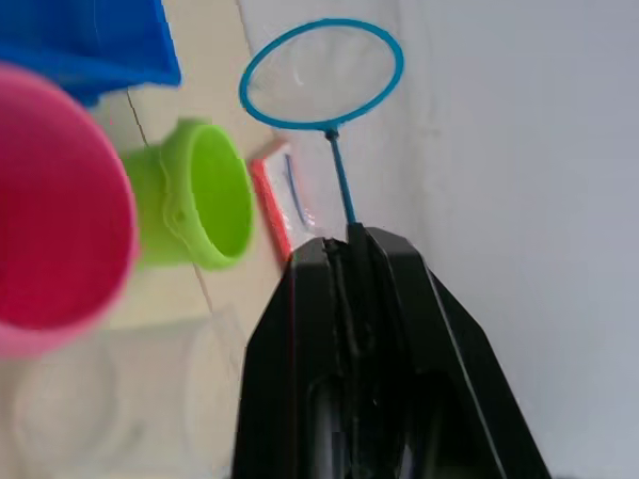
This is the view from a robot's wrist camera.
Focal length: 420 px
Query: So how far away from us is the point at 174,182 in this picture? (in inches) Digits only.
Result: 10.1
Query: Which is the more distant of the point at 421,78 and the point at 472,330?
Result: point at 421,78
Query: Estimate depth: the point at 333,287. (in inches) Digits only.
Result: 2.8
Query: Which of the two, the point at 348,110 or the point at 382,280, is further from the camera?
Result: point at 348,110
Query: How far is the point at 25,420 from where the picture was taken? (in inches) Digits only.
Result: 9.2
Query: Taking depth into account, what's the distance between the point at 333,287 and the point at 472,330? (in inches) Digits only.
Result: 0.9
